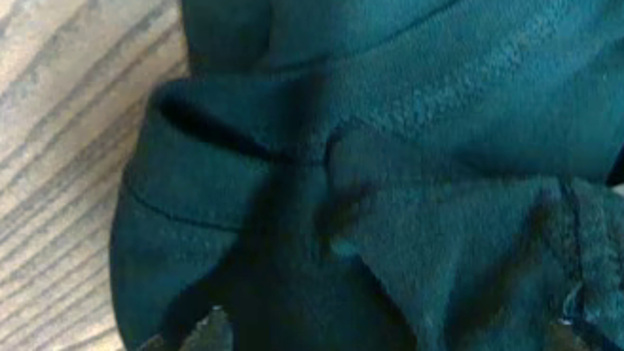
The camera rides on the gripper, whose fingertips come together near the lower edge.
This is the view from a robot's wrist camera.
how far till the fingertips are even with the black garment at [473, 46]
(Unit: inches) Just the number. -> 4.1
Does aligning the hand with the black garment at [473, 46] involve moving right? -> Yes
